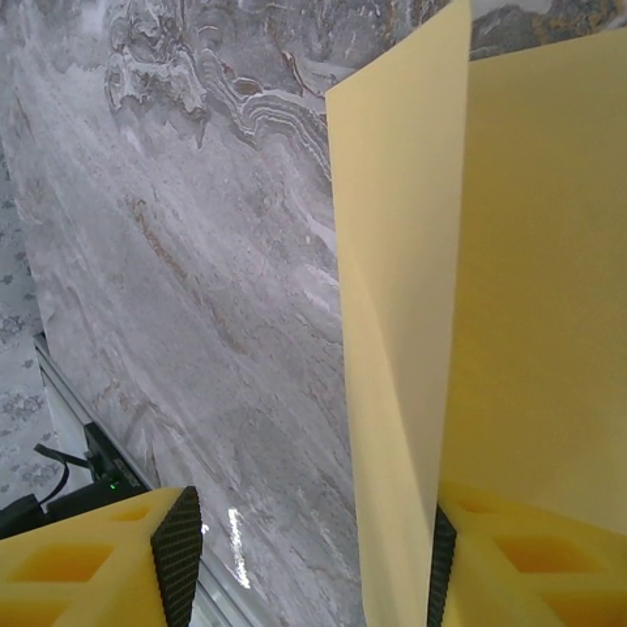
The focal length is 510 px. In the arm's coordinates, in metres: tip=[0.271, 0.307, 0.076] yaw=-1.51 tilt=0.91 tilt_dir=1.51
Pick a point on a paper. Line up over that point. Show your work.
Paper: pixel (585, 271)
Where the gripper would land: (496, 398)
Offset right in the picture ≈ 0.016 m
Offset up in the picture ≈ 0.037 m
Picture right, in the arm's axes = (cos(yaw), sin(yaw)) = (cos(-1.51), sin(-1.51)) = (0.061, -0.998)
Picture up, in the arm's axes = (-sin(yaw), cos(yaw)) = (0.998, 0.061)
Move = offset right × picture right + offset up × picture up = 0.016 × (0.061, -0.998) + 0.037 × (0.998, 0.061) = (0.038, -0.014) m
Target = tip + move = (0.271, 0.307) + (0.038, -0.014) = (0.309, 0.293) m
Distance to move = √(0.038² + (-0.014)²) = 0.040 m
Already lined up (within 0.02 m)? 0.040 ≥ 0.02, so no
